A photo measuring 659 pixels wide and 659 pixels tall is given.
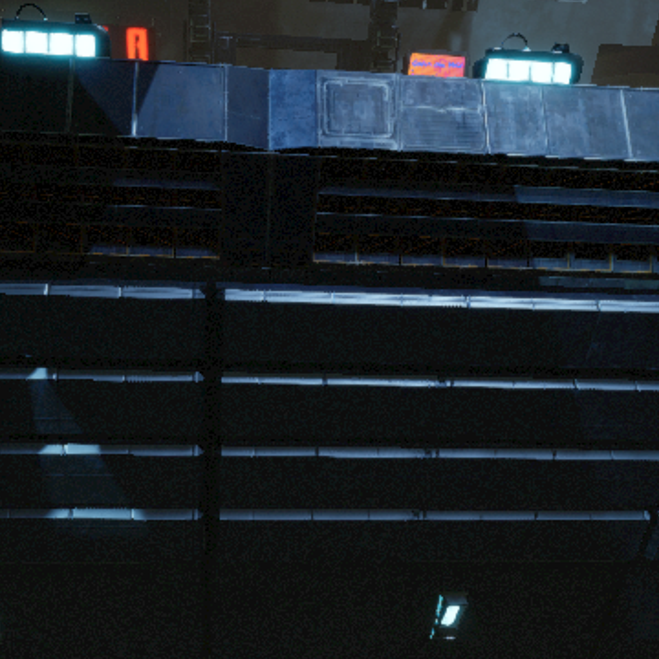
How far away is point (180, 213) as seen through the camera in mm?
6289

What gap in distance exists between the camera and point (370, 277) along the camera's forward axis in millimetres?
6880

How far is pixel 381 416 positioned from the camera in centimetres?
697

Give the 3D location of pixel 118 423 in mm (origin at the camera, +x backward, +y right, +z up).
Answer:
(-6392, -2442, -1089)

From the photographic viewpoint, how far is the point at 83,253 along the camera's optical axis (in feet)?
20.3

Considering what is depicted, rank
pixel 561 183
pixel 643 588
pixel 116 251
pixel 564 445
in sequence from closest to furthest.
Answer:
pixel 116 251, pixel 561 183, pixel 564 445, pixel 643 588

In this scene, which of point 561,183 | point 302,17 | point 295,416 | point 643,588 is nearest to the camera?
point 295,416

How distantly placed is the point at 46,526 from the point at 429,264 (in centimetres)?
555

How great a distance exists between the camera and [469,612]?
27.8 ft

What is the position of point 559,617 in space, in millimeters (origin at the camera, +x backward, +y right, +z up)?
(-8807, 3400, -4355)

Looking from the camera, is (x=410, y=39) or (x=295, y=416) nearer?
(x=295, y=416)

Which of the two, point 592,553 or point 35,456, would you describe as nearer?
point 35,456

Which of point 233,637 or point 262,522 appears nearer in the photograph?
point 262,522

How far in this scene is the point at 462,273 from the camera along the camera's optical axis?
23.4ft

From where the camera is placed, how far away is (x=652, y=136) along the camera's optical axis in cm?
730

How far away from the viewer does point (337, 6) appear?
56.7 ft

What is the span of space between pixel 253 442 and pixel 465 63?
1331 cm

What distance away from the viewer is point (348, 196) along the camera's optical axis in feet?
22.4

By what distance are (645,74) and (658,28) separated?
1.21 meters

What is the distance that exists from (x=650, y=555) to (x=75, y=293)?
8281 millimetres

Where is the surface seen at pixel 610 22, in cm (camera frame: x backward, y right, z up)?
(-1882, 760, 832)

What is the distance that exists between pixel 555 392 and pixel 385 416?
203 cm

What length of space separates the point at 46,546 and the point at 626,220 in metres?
7.99
